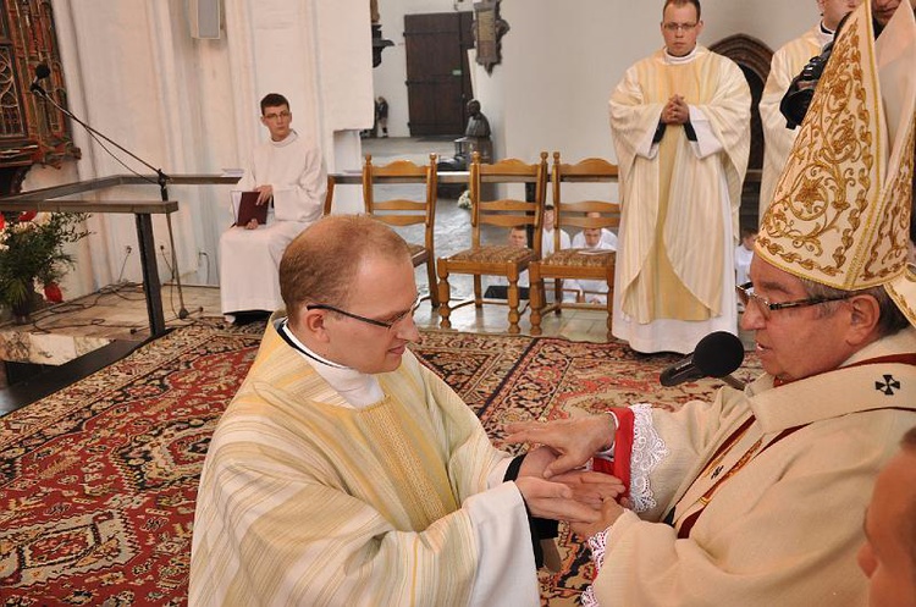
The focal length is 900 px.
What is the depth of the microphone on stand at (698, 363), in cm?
203.5
